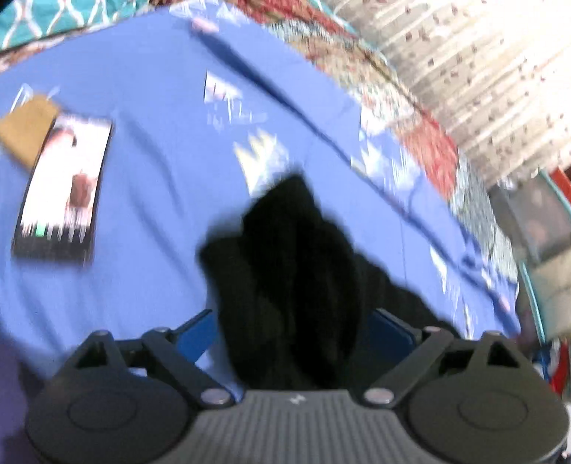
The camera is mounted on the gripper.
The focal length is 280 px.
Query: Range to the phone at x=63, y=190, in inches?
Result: 7 inches
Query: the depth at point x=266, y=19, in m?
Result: 0.59 metres
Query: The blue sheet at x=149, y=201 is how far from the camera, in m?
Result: 0.24 metres
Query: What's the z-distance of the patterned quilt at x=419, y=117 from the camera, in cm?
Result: 85 centimetres
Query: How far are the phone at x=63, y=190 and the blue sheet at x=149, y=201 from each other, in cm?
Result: 8 centimetres
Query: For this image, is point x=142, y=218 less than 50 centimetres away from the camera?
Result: yes
